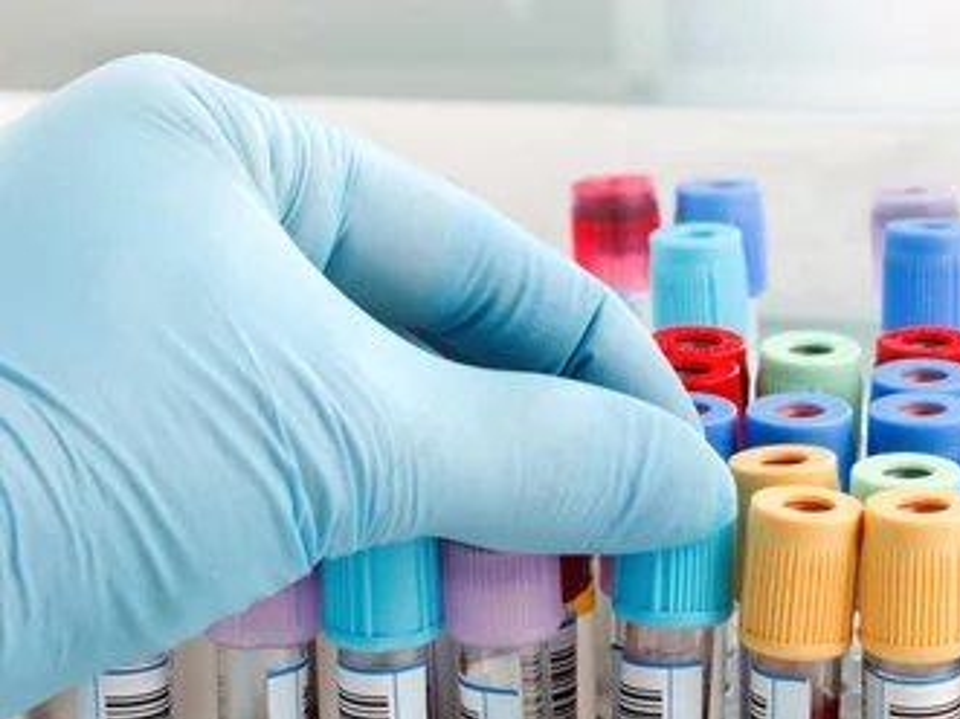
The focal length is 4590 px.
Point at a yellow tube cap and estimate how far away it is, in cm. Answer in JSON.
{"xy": [799, 572], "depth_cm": 63.8}
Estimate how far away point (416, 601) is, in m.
0.645
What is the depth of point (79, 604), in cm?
60.6
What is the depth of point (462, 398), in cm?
63.1
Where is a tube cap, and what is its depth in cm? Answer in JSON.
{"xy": [917, 575], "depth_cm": 63.5}
